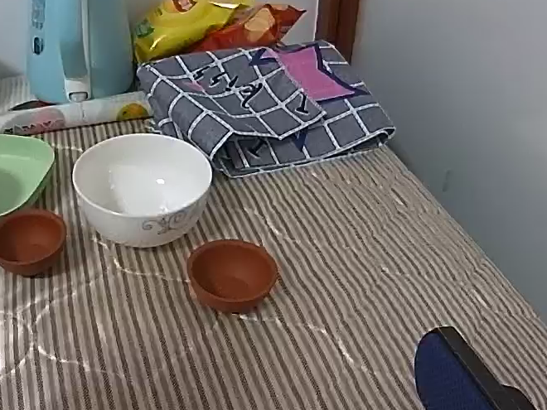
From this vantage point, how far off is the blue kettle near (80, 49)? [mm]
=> around 556 millimetres
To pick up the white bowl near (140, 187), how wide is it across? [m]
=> around 0.117 metres
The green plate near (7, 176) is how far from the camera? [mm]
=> around 530 millimetres
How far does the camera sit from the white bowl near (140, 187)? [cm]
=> around 48.7 centimetres
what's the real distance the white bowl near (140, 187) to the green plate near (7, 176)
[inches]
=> around 6.3 inches
